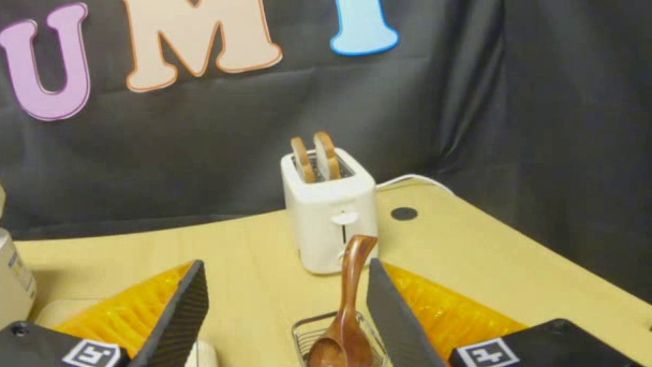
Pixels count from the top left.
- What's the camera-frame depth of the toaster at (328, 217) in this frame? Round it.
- 48 cm.
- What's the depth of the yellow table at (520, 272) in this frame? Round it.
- 47 cm.
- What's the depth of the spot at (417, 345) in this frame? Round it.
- 9 cm.
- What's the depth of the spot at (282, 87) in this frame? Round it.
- 76 cm.
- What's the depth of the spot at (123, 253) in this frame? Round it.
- 59 cm.
